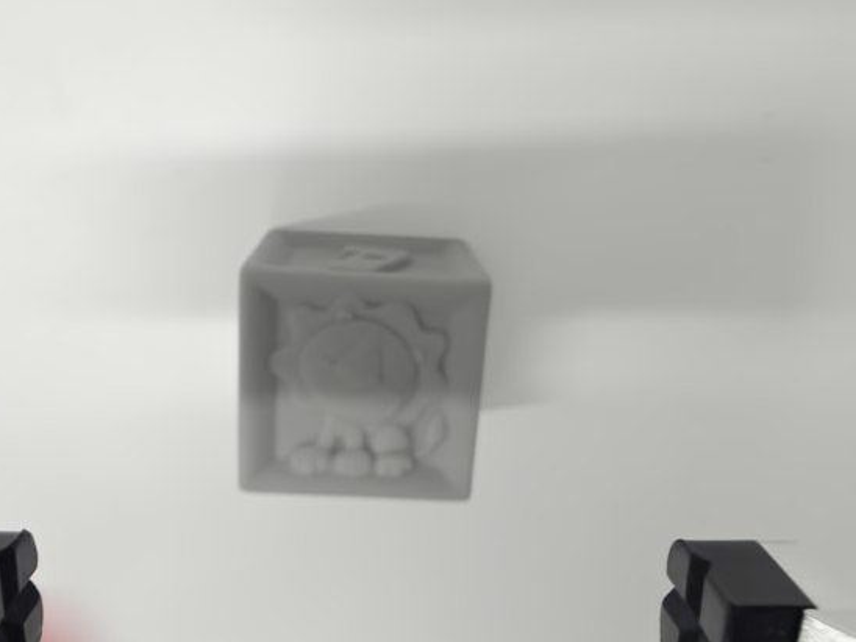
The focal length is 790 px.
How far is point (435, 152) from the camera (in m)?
0.211
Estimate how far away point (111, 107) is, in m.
0.209
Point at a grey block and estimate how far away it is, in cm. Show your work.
Location: (364, 328)
Edge pixels: (242, 358), (482, 369)
Apparent span = sqrt((482 - 242)^2 + (369 - 358)^2) = 240 px
Real span ≈ 5.4 cm
Distance = focal length * real span / apparent span = 790 * 5.4 / 240 = 17.8 cm
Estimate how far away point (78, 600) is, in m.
0.251
